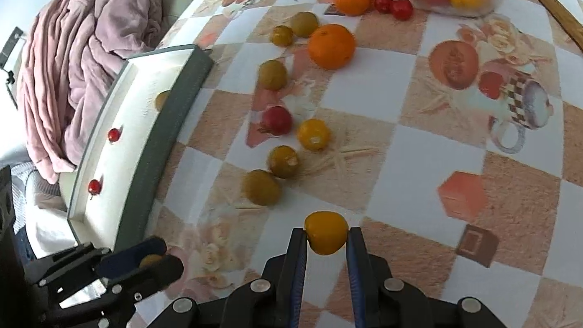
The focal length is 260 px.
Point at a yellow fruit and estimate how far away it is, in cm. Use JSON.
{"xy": [327, 229], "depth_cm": 11.6}
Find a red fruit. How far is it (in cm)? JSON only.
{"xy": [276, 119], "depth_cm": 18.5}
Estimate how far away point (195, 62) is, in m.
0.241
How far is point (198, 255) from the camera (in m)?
0.192
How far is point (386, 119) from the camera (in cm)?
17.5
